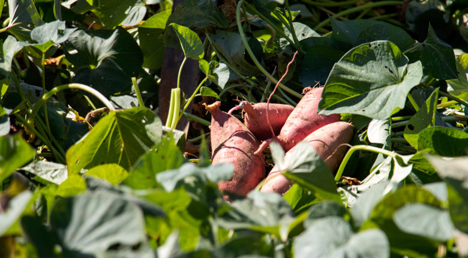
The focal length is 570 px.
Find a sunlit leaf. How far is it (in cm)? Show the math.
Location: (189, 42)
Endpoints: (173, 23), (201, 58)
Apparent span = sqrt((201 - 173)**2 + (58 - 23)**2) = 45 px
True span ~ 6.0 cm
Distance = focal length * true span / apparent span = 570 * 6.0 / 45 = 76.0 cm
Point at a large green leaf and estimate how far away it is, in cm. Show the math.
Location: (370, 81)
Endpoints: (318, 104), (419, 62)
Apparent span = sqrt((419 - 318)**2 + (104 - 62)**2) = 109 px
True span ~ 13.2 cm
Distance = focal length * true span / apparent span = 570 * 13.2 / 109 = 69.0 cm
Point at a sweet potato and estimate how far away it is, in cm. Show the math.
Location: (323, 147)
Endpoints: (261, 191), (351, 126)
Apparent span = sqrt((351 - 261)**2 + (191 - 126)**2) = 111 px
True span ~ 14.2 cm
Distance = focal length * true span / apparent span = 570 * 14.2 / 111 = 72.9 cm
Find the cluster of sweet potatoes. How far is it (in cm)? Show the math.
Location: (269, 130)
Endpoints: (212, 154), (348, 123)
Apparent span = sqrt((348 - 212)**2 + (154 - 123)**2) = 139 px
True span ~ 18.7 cm
Distance = focal length * true span / apparent span = 570 * 18.7 / 139 = 76.7 cm
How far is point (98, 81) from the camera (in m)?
0.891
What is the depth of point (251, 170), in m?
0.717
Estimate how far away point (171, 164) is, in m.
0.518
